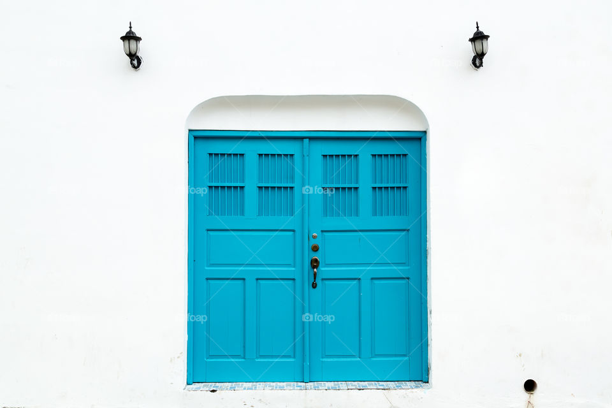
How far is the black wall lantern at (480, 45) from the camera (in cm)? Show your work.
Endpoints: (477, 22), (473, 66)
Real size ≈ 31.5 cm
Size in the image = sqrt((477 - 473)^2 + (66 - 22)^2) = 44 px
Focal length ≈ 390 px
Distance = focal length * real size / size in the image = 390 * 31.5 / 44 = 279.2 cm
